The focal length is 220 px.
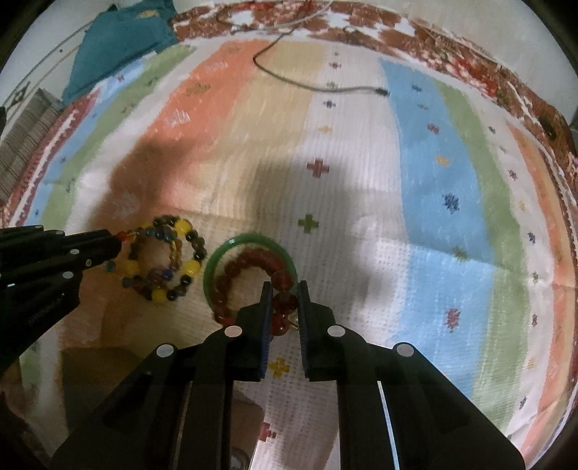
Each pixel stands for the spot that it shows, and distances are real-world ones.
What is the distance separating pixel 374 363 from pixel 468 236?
0.19 metres

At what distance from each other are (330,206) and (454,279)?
13.1 centimetres

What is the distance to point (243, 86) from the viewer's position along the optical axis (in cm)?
25.2

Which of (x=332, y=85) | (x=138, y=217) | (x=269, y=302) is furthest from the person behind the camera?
(x=332, y=85)

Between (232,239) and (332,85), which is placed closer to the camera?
(232,239)

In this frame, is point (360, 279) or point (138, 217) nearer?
point (360, 279)

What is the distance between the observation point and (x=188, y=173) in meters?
0.20

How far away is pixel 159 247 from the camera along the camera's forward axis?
0.17 m

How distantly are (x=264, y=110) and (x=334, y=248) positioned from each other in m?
0.18

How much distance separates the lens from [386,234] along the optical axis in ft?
0.55

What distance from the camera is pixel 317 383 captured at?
0.439 feet

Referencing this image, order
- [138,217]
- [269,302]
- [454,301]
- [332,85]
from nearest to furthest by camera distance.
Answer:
[269,302] → [454,301] → [138,217] → [332,85]

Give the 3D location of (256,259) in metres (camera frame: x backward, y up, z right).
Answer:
(-0.164, -0.016, -0.024)

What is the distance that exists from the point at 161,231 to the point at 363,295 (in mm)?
177

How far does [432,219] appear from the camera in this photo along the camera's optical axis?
17.5 centimetres

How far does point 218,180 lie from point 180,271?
8.9 centimetres

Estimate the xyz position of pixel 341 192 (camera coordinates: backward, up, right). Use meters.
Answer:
(-0.186, 0.038, 0.046)

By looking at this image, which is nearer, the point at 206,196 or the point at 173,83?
the point at 206,196

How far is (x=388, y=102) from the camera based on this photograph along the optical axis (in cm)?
24.2

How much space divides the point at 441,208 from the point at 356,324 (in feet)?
0.46

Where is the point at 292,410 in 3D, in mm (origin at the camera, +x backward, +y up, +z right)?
(-126, -126, 3)

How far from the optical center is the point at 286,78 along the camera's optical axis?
0.26 meters

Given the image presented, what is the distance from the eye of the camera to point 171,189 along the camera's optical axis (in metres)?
0.19
